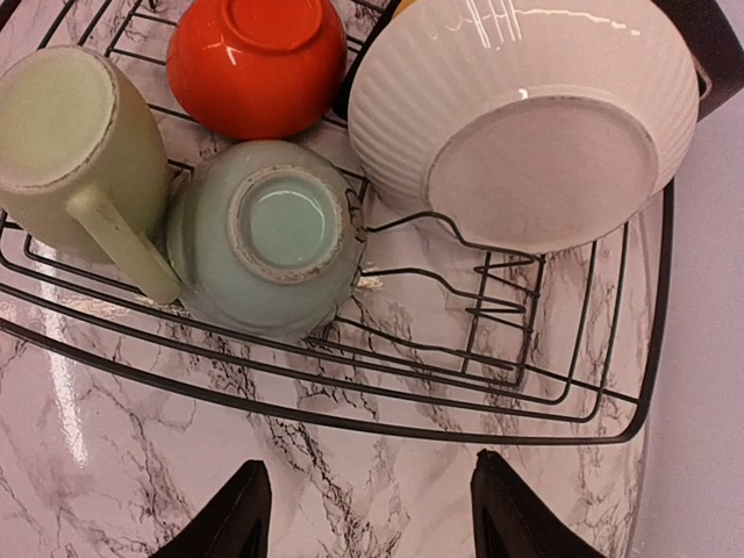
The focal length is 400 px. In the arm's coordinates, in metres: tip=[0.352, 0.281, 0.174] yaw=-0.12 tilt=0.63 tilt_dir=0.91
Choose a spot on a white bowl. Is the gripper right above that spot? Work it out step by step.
White bowl: pixel (530, 121)
Spot straight below the gripper: (277, 373)
Error right in the picture ≈ 0.079 m
Error up in the picture ≈ 0.117 m
Picture right, in the arm's axes = (cos(yaw), sin(yaw)) = (cos(-0.12), sin(-0.12)) = (0.993, -0.120)
Picture up, in the arm's axes = (-sin(yaw), cos(yaw)) = (0.120, 0.993)
Move = error right · picture right + error up · picture up = 0.079 · (0.993, -0.120) + 0.117 · (0.120, 0.993) = (0.092, 0.107) m
Target = tip + move = (0.352, 0.281) + (0.092, 0.107) = (0.444, 0.388) m
Distance to move = √(0.092² + 0.107²) = 0.141 m
Lined up (within 0.02 m)? 0.141 ≥ 0.02, so no
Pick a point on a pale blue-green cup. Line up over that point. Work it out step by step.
Pale blue-green cup: pixel (267, 235)
Spot straight below the gripper: (277, 373)
Error right in the picture ≈ -0.016 m
Error up in the picture ≈ 0.074 m
Picture right, in the arm's axes = (cos(yaw), sin(yaw)) = (cos(-0.12), sin(-0.12)) = (0.993, -0.120)
Picture up, in the arm's axes = (-sin(yaw), cos(yaw)) = (0.120, 0.993)
Move = error right · picture right + error up · picture up = -0.016 · (0.993, -0.120) + 0.074 · (0.120, 0.993) = (-0.007, 0.075) m
Target = tip + move = (0.352, 0.281) + (-0.007, 0.075) = (0.345, 0.356) m
Distance to move = √((-0.007)² + 0.075²) = 0.075 m
Already lined up (within 0.02 m)? 0.075 ≥ 0.02, so no
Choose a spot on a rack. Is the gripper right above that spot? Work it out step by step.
Rack: pixel (445, 366)
Spot straight below the gripper: (277, 373)
Error right in the picture ≈ 0.121 m
Error up in the picture ≈ -0.004 m
Picture right, in the arm's axes = (cos(yaw), sin(yaw)) = (cos(-0.12), sin(-0.12)) = (0.993, -0.120)
Picture up, in the arm's axes = (-sin(yaw), cos(yaw)) = (0.120, 0.993)
Move = error right · picture right + error up · picture up = 0.121 · (0.993, -0.120) + (-0.004) · (0.120, 0.993) = (0.120, -0.018) m
Target = tip + move = (0.352, 0.281) + (0.120, -0.018) = (0.472, 0.263) m
Distance to move = √(0.120² + (-0.018)²) = 0.121 m
Lined up (within 0.02 m)? 0.121 ≥ 0.02, so no
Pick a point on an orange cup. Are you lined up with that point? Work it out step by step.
Orange cup: pixel (257, 66)
Spot straight below the gripper: (277, 373)
Error right in the picture ≈ -0.025 m
Error up in the picture ≈ 0.163 m
Picture right, in the arm's axes = (cos(yaw), sin(yaw)) = (cos(-0.12), sin(-0.12)) = (0.993, -0.120)
Picture up, in the arm's axes = (-sin(yaw), cos(yaw)) = (0.120, 0.993)
Move = error right · picture right + error up · picture up = -0.025 · (0.993, -0.120) + 0.163 · (0.120, 0.993) = (-0.005, 0.165) m
Target = tip + move = (0.352, 0.281) + (-0.005, 0.165) = (0.347, 0.446) m
Distance to move = √((-0.005)² + 0.165²) = 0.165 m
Lined up (within 0.02 m)? 0.165 ≥ 0.02, so no
